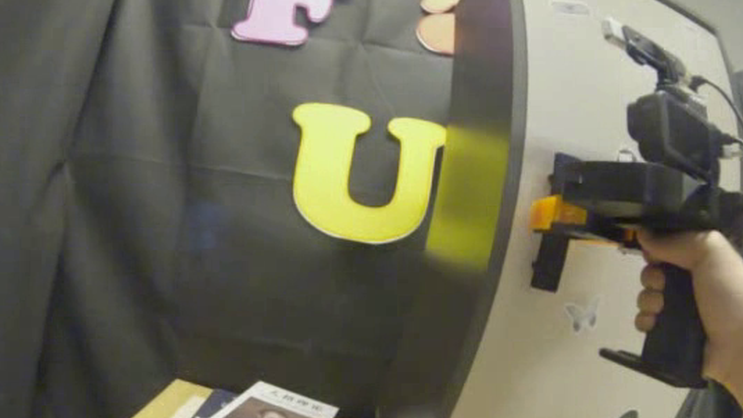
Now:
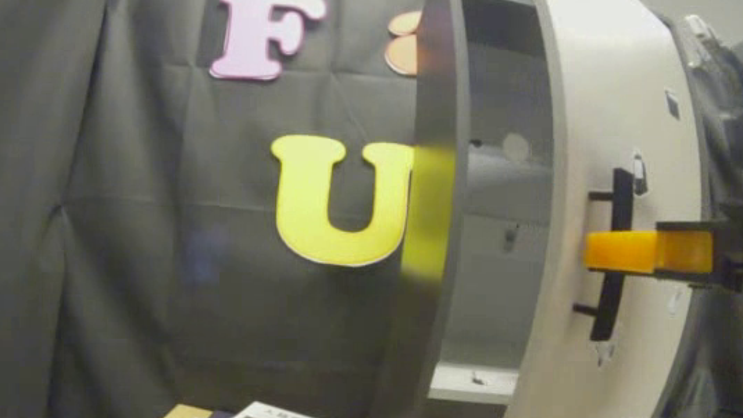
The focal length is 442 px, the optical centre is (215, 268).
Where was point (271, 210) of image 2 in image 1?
[288, 179]
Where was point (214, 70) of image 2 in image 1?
[236, 32]
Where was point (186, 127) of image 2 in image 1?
[203, 88]
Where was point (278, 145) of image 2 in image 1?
[300, 112]
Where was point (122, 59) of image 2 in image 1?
[141, 16]
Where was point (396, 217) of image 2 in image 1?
[420, 194]
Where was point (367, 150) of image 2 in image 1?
[393, 124]
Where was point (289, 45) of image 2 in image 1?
[317, 13]
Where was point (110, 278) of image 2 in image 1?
[112, 243]
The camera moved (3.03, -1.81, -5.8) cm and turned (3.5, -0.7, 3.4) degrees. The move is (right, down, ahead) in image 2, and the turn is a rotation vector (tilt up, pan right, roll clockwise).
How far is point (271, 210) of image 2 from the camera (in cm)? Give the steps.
Match in image 1: (288, 179)
Lens distortion: too large to triangulate
Depth by eye ≈ 97.5 cm
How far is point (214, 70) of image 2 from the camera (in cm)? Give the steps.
Match in image 1: (236, 32)
Lens distortion: too large to triangulate
Depth by eye ≈ 103.4 cm
